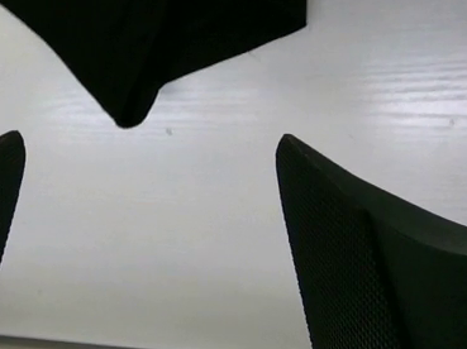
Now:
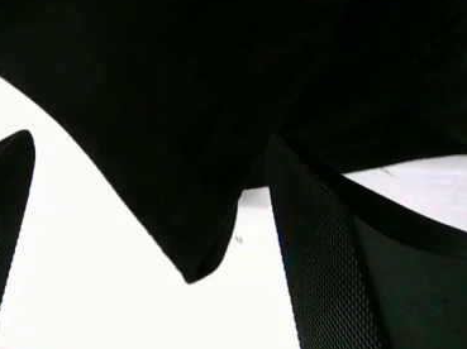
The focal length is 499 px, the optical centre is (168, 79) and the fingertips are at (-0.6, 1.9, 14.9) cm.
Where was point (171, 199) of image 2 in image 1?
[108, 71]
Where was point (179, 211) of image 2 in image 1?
[110, 74]
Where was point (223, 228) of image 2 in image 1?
[144, 94]
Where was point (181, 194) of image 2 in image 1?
[114, 66]
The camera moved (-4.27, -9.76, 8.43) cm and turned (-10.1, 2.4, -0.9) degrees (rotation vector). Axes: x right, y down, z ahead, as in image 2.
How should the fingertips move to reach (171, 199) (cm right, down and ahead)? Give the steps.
Same point in image 1: (108, 71)
Lens distortion: small
With the camera's turn undone = (108, 71) rotated by (10.1, -2.4, 0.9) degrees = (86, -20)
Parallax in y = -20 - 199 = -219 px
Pixels from centre = -20 - 79 = -99 px
Depth = (focal length × move down - pixels from centre × move ahead) / parallax = (499 × (-9.76) - (-99) × 8.43) / (-219) = (-4870.24 - (-834.57)) / (-219) = -4035.67 / (-219) = 18.4 cm
Right of the camera = (x - centre x) × depth / focal length = (171 - 168) × 18.4 / 499 = 0.1 cm
Down from the camera = (y - centre y) × depth / focal length = (199 - 79) × 18.4 / 499 = 4.4 cm
From the fingertips = (right, down, depth) - fingertips = (0.1, 4.4, 18.4) - (-0.6, 1.9, 14.9) = (0.7, 2.5, 3.5) cm
Between the fingers? no
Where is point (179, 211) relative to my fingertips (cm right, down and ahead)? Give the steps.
Same point in image 1: (110, 74)
Lens distortion: small
With the camera's turn undone = (110, 74) rotated by (10.1, -2.4, 0.9) degrees = (88, -16)
Parallax in y = -16 - 211 = -227 px
Pixels from centre = -16 - 79 = -95 px
Depth = (focal length × move down - pixels from centre × move ahead) / parallax = (499 × (-9.76) - (-95) × 8.43) / (-227) = (-4870.24 - (-800.85)) / (-227) = -4069.39 / (-227) = 17.9 cm
Right of the camera = (x - centre x) × depth / focal length = (179 - 168) × 17.9 / 499 = 0.4 cm
Down from the camera = (y - centre y) × depth / focal length = (211 - 79) × 17.9 / 499 = 4.7 cm
From the fingertips = (right, down, depth) - fingertips = (0.4, 4.7, 17.9) - (-0.6, 1.9, 14.9) = (1.0, 2.8, 3.0) cm
Between the fingers? no
